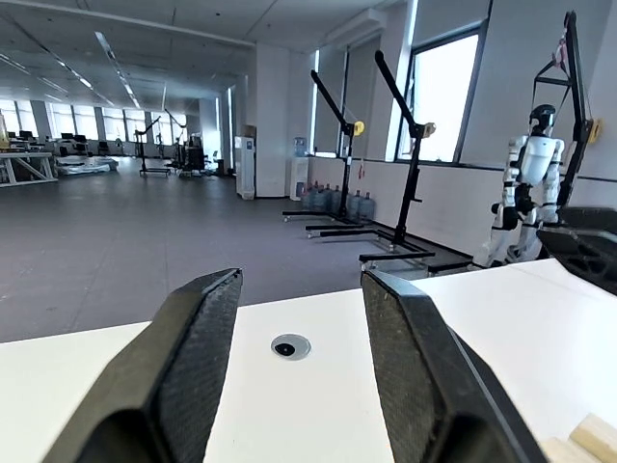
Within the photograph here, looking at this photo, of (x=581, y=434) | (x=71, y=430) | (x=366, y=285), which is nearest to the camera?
(x=71, y=430)

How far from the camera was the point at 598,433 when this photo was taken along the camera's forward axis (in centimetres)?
28.9

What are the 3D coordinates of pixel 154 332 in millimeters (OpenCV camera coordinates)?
(-33, 17, 64)

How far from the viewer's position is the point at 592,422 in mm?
307

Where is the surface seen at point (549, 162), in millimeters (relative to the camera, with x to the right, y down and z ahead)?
(1499, -561, 1825)

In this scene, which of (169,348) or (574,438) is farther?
(574,438)

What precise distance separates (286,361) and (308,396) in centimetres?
6.0

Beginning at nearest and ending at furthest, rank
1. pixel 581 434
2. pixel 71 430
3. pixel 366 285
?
pixel 71 430
pixel 366 285
pixel 581 434

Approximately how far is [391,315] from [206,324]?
0.046 metres

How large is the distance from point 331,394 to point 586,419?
276 mm

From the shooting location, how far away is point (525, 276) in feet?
2.389

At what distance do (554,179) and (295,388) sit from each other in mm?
2297

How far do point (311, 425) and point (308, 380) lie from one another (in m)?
0.058

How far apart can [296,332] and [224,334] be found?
0.358 m

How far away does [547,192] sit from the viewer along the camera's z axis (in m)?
1.903

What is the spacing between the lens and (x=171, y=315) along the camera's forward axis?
6.7cm

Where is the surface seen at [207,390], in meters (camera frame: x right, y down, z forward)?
(-0.024, 0.033, 0.070)

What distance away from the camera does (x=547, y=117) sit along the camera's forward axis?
1749 mm

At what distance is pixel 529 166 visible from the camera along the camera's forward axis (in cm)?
182.8

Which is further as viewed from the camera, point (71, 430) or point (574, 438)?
point (574, 438)

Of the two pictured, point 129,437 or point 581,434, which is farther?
point 581,434

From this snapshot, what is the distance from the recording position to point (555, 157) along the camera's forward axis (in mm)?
1829

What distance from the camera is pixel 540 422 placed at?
30.8 cm
